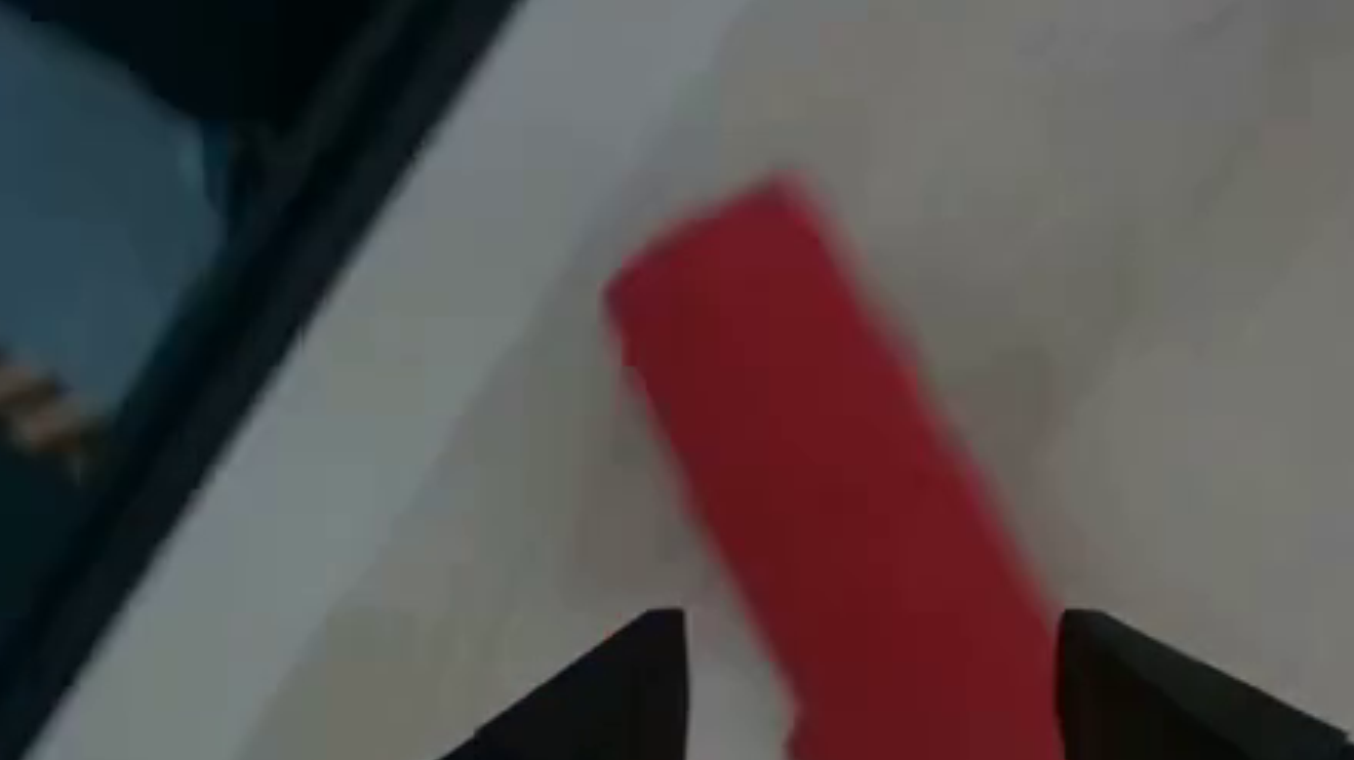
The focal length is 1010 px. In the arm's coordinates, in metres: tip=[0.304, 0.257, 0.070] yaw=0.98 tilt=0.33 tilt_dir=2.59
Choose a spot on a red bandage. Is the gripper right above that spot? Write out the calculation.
Red bandage: at (863, 696)
Spot straight below the gripper: (853, 601)
Gap right in the picture ≈ 0.001 m
Gap up in the picture ≈ -0.014 m
Picture right, in the arm's axes = (cos(yaw), sin(yaw)) = (cos(0.98), sin(0.98)) = (0.557, 0.830)
Picture up, in the arm's axes = (-sin(yaw), cos(yaw)) = (-0.830, 0.557)
Move = gap right * picture right + gap up * picture up = 0.001 * (0.557, 0.830) + (-0.014) * (-0.830, 0.557) = (0.012, -0.007) m
New position = tip + move = (0.304, 0.257) + (0.012, -0.007) = (0.316, 0.250) m
Length of the move = sqrt(0.012^2 + (-0.007)^2) = 0.014 m
Lined up (within 0.02 m)? 0.014 < 0.02, so yes
